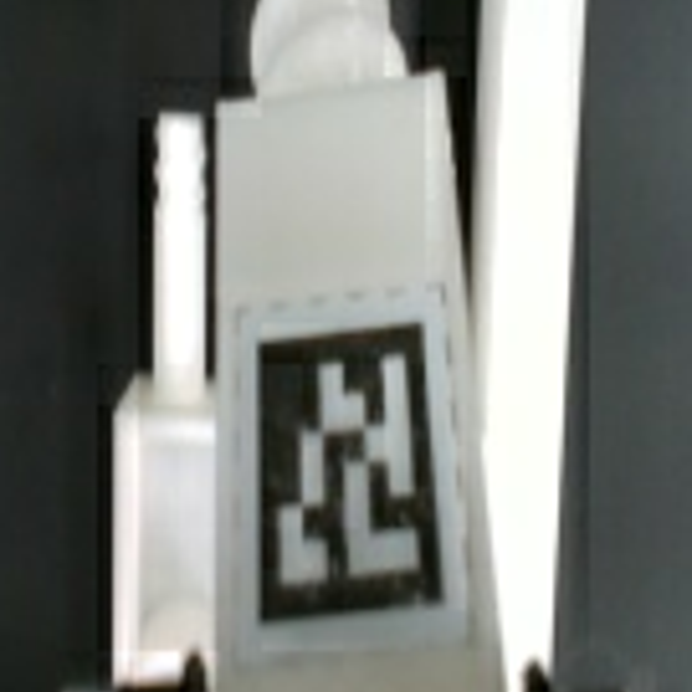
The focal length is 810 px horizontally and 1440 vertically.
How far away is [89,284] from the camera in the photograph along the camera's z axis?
0.240 meters

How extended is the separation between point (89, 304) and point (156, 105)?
0.129 ft

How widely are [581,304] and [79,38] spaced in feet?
0.515

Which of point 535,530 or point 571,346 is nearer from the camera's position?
point 535,530

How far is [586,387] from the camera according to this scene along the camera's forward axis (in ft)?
0.829

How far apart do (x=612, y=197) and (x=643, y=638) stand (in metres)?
0.079

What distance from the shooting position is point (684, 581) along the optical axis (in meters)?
0.260

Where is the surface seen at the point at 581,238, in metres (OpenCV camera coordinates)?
(0.071, -0.018, 0.248)

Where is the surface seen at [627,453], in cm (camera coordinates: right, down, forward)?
(8.7, 1.9, 25.5)

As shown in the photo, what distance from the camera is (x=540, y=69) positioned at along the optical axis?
0.212m

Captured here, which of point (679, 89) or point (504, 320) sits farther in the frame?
point (679, 89)

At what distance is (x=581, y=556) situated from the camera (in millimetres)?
257

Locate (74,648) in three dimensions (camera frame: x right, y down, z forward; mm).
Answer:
(-84, 53, 250)

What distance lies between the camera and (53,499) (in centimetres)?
24.5

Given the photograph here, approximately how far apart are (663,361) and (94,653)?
18.3cm

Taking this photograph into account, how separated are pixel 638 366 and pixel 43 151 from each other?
183 millimetres

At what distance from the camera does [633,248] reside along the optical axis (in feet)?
0.819

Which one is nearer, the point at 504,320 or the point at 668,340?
the point at 504,320

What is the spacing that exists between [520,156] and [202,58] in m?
0.093

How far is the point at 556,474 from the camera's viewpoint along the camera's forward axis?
222mm

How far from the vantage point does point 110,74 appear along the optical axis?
0.235 metres
